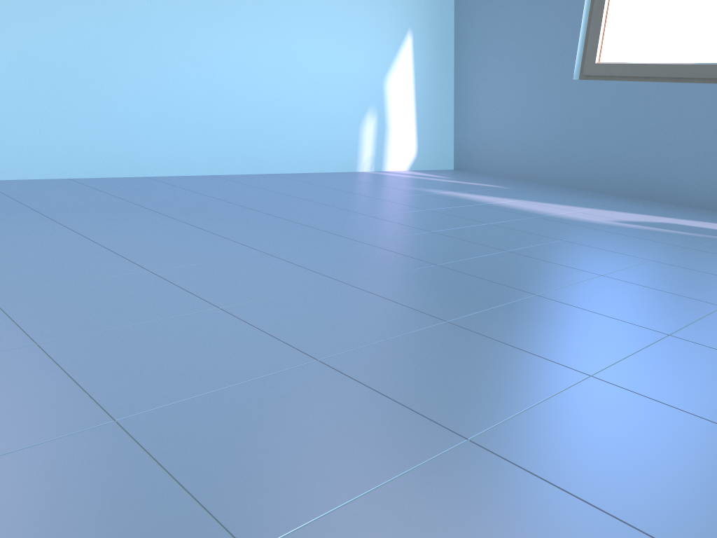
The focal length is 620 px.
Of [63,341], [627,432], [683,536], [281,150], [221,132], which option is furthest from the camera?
[281,150]

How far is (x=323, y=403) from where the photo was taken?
101 cm

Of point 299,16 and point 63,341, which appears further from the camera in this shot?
point 299,16

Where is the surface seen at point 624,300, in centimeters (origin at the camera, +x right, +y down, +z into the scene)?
(73, 9, 170)

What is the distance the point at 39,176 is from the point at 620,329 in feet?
8.98

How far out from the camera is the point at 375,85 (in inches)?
169

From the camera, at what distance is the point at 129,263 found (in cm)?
172

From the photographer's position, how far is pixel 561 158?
4.29 m

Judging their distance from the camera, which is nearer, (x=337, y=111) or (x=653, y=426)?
(x=653, y=426)

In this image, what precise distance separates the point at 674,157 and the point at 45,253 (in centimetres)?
350

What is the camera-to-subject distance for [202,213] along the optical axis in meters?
2.49

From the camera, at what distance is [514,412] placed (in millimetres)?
1026

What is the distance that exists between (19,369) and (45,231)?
1092 mm

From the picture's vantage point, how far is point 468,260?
2.03 meters

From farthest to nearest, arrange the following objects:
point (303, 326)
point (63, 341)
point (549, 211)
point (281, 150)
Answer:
point (281, 150) > point (549, 211) > point (303, 326) > point (63, 341)

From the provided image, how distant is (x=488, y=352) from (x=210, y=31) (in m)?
2.80

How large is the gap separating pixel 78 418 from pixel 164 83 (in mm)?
2752

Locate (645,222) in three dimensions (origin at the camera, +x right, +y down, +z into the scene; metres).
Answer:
(1.41, -0.23, 3.05)

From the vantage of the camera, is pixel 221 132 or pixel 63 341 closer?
pixel 63 341

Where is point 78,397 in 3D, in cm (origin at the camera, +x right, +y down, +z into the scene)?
(-44, 20, 97)

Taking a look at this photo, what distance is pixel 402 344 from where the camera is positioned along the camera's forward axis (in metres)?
1.28

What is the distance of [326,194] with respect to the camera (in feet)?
10.5

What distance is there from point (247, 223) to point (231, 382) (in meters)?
1.37
